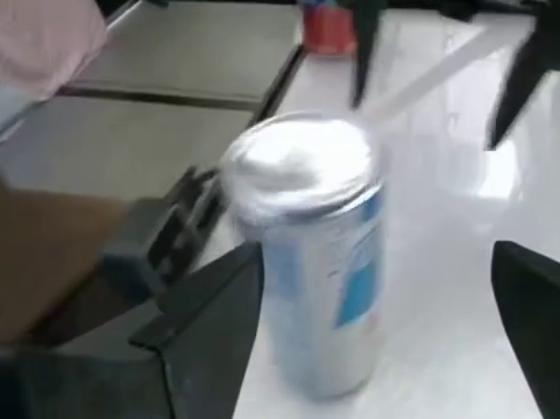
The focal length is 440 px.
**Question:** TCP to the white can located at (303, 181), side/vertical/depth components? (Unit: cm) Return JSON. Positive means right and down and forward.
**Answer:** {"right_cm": -2.2, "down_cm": -1.2, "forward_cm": 2.6}

